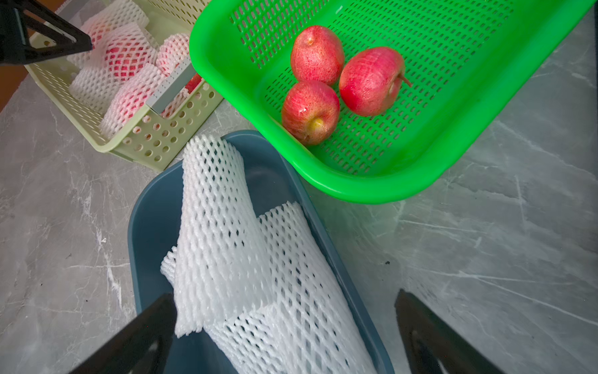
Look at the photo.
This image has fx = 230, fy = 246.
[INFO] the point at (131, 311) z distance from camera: 0.253 m.
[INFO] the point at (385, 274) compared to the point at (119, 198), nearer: The point at (385, 274).
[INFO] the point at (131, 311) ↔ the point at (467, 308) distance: 0.340 m.
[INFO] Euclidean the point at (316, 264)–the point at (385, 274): 0.074 m.
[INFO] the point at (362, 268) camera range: 0.224 m.
